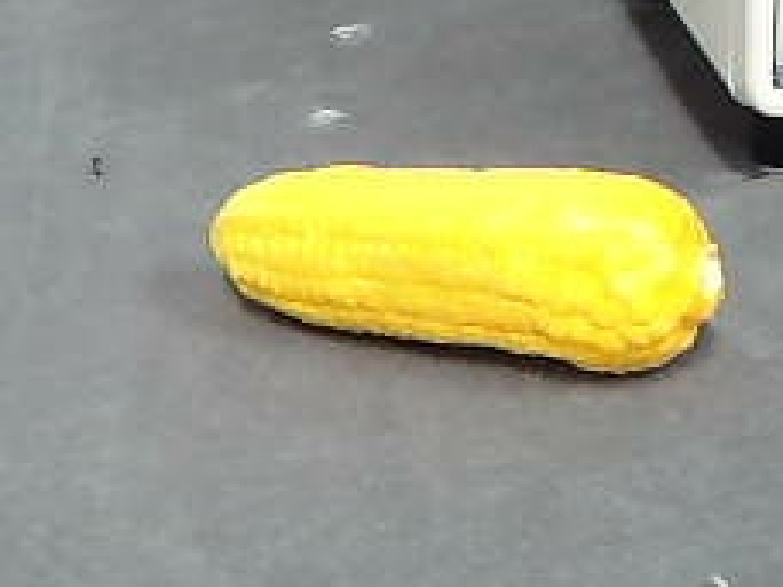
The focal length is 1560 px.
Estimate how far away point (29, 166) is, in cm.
50.5
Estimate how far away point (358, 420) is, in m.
0.361
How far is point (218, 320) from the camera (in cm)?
40.7
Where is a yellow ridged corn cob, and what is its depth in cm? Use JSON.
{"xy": [588, 269], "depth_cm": 34.2}
